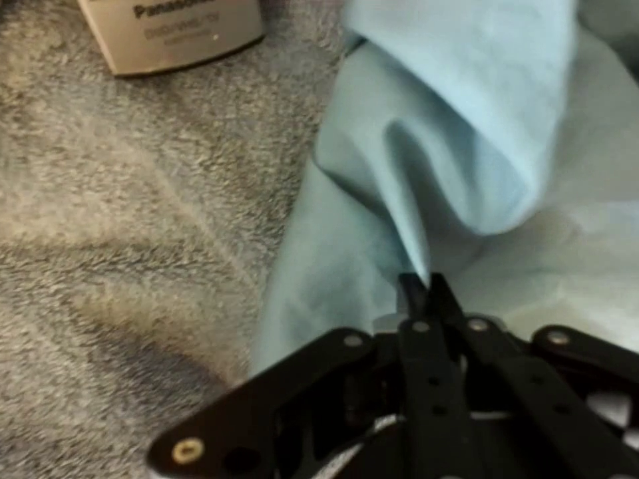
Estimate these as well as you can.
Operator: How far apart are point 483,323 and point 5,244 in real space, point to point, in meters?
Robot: About 0.165 m.
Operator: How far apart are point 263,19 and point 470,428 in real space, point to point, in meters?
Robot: About 0.145 m.
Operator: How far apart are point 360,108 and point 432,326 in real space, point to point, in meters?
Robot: About 0.067 m.
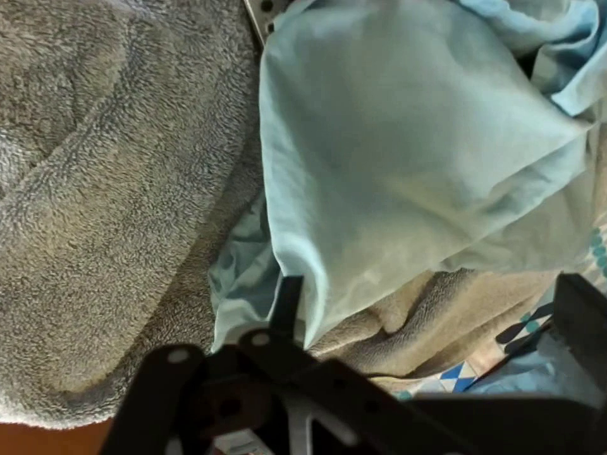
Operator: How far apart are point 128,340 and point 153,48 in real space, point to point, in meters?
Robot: About 0.166 m.
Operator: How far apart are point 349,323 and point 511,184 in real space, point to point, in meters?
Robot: About 0.167 m.
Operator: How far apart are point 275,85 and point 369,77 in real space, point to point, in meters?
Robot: About 0.055 m.
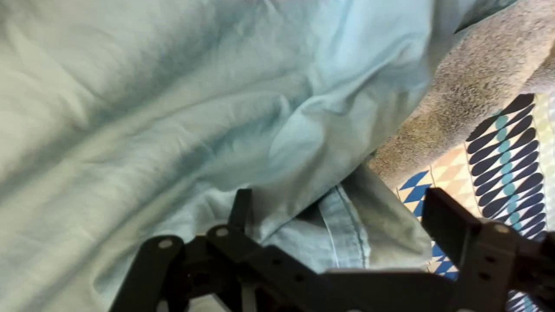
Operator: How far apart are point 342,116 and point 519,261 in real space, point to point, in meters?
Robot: About 0.100 m.
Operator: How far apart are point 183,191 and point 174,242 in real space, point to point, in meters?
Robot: About 0.080 m.
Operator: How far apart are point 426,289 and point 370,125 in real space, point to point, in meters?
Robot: About 0.103 m.
